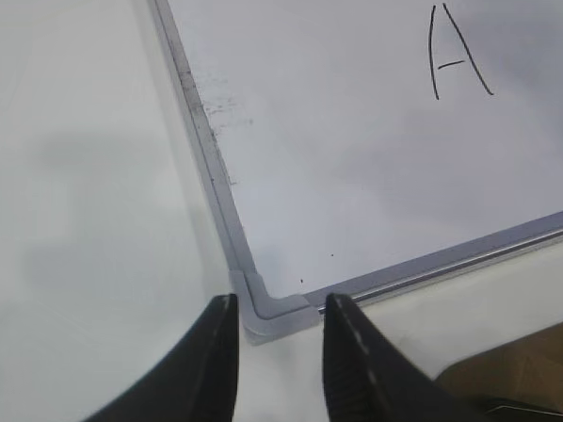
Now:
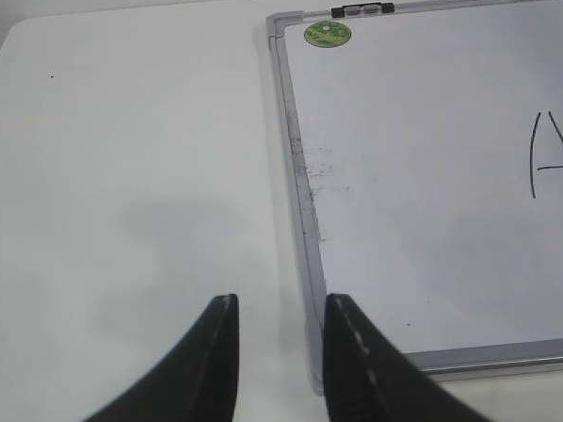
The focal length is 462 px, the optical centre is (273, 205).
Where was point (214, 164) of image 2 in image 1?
[95, 116]
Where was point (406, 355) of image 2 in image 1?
[333, 286]
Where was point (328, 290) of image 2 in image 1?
[248, 238]
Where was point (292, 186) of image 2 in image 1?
[190, 129]
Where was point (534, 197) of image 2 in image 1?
[437, 98]
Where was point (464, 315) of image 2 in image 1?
[384, 233]
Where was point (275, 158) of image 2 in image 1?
[165, 99]
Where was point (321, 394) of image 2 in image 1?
[256, 346]
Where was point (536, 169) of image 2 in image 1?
[436, 68]
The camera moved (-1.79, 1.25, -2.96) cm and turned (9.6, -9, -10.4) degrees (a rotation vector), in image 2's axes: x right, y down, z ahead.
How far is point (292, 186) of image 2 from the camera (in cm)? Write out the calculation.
In image 1: (190, 129)
Lens distortion: small
Without the rotation = (190, 129) rotated by (-9.6, 9, 10.4) degrees = (272, 201)
Disparity in x = 272 - 292 = -20 px
Pixels from centre = 272 - 273 = -1 px
Depth = (focal length × move right - pixels from centre × move ahead) / disparity = (462 × (-1.79) - (-1) × (-2.96)) / (-20) = (-826.98 - 2.96) / (-20) = -829.94 / (-20) = 41.5 cm
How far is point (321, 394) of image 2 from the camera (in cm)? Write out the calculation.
In image 1: (256, 346)
Lens distortion: small
Without the rotation = (256, 346) rotated by (-9.6, 9, 10.4) degrees = (295, 437)
Disparity in y = 437 - 394 = 43 px
Pixels from centre = 437 - 205 = 232 px
Depth = (focal length × move down - pixels from centre × move ahead) / disparity = (462 × 1.25 - 232 × (-2.96)) / 43 = (577.5 - (-686.72)) / 43 = 1264.22 / 43 = 29.4 cm
